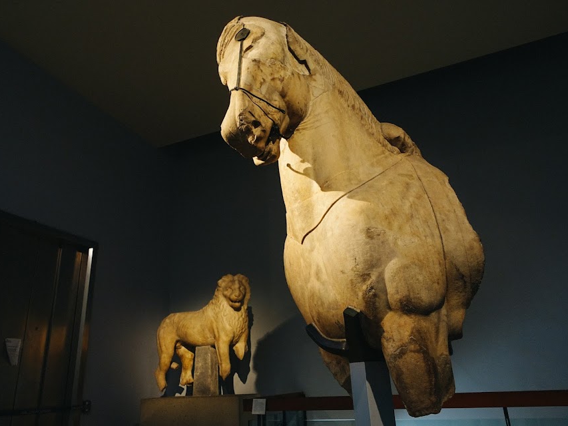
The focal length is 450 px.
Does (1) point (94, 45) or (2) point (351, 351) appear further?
(1) point (94, 45)

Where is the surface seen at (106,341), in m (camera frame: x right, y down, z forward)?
(-1.31, 0.95, 3.28)

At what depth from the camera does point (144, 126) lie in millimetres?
4036

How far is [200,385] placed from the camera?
3004mm

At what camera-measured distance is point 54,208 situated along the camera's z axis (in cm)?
305

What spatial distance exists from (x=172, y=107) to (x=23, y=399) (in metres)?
2.38

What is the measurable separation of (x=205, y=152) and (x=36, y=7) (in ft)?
6.63

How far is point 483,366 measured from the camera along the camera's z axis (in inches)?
113

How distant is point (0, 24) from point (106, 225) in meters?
1.53

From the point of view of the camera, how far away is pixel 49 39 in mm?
2978

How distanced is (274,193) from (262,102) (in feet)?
9.48

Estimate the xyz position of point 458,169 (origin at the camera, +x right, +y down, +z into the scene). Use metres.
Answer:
(1.28, -0.32, 3.33)

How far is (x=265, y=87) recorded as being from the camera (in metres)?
1.09

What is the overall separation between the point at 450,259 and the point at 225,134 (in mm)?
670

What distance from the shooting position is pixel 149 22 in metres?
2.89

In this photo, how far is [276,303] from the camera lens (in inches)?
143

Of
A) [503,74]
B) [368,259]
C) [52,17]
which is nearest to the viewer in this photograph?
[368,259]

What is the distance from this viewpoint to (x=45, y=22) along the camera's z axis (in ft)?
9.36

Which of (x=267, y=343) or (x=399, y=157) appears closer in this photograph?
(x=399, y=157)

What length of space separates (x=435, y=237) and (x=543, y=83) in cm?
271

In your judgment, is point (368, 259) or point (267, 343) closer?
point (368, 259)

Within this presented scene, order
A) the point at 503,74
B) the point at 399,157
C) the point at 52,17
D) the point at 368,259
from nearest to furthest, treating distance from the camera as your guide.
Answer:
the point at 368,259, the point at 399,157, the point at 52,17, the point at 503,74

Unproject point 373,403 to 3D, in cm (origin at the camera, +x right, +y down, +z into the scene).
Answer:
(22, 47, 112)
